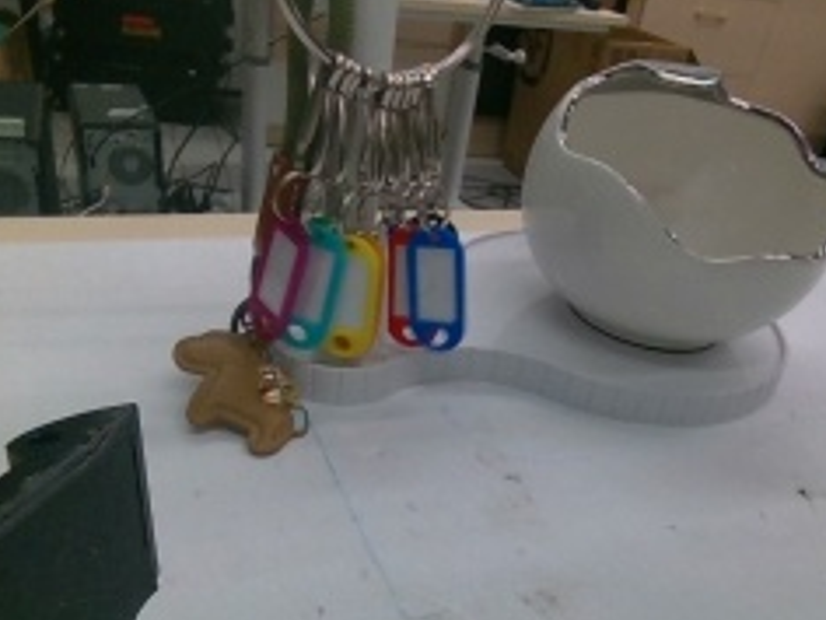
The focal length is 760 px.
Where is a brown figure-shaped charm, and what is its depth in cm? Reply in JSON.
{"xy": [243, 394], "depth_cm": 26.9}
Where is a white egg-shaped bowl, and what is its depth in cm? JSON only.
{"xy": [680, 201], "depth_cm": 38.2}
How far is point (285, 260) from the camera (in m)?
0.26
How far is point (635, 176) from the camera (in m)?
0.37
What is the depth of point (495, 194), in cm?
246.0
